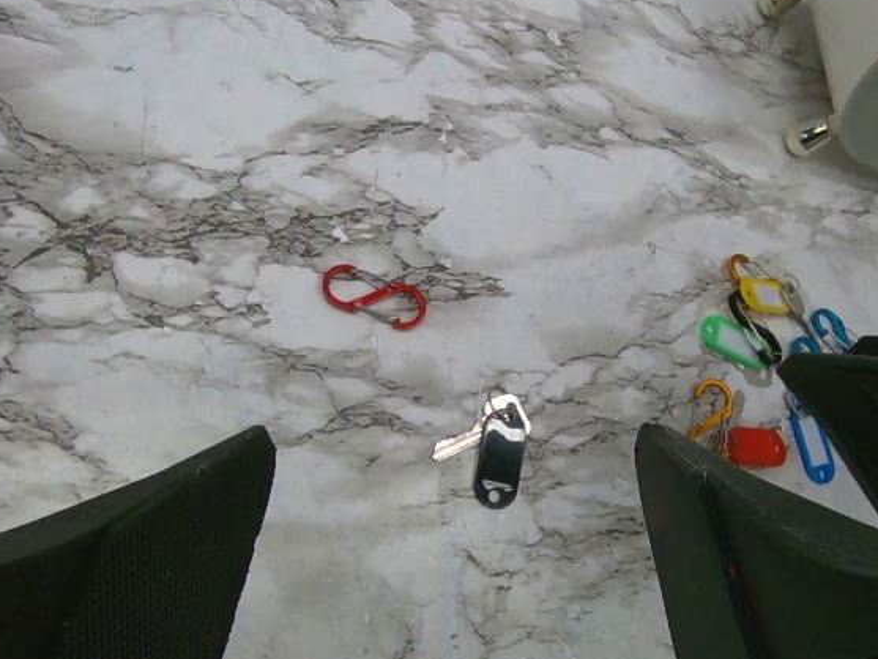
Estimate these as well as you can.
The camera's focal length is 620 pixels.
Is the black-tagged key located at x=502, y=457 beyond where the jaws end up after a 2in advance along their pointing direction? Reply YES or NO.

YES.

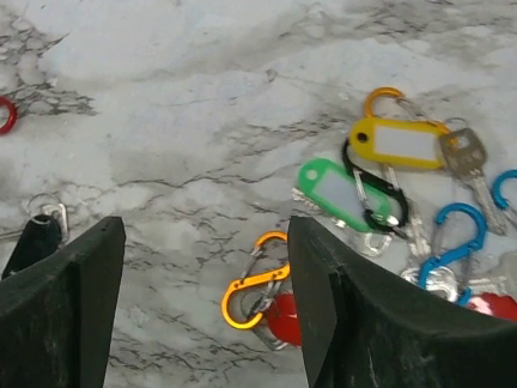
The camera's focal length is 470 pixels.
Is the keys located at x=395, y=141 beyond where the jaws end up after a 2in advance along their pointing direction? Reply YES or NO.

YES.

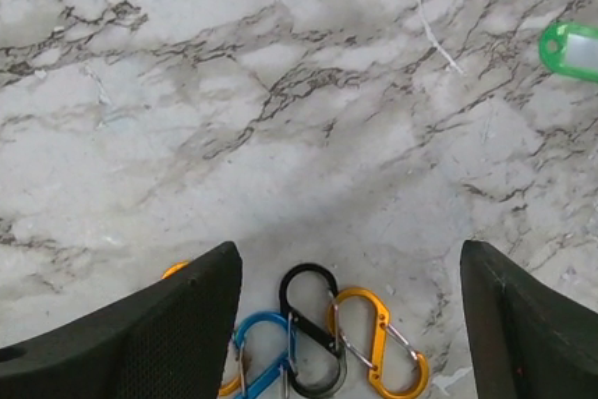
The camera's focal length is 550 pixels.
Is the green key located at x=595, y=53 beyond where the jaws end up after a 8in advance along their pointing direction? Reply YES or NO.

NO.

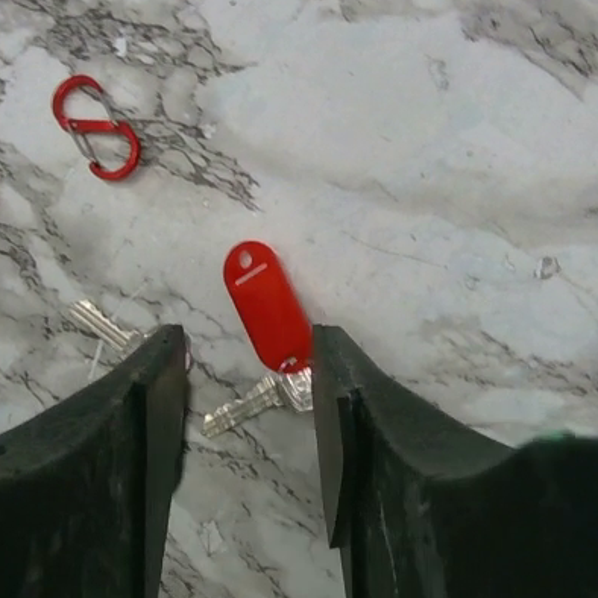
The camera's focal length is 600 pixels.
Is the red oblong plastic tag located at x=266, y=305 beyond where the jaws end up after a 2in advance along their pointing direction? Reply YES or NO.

NO.

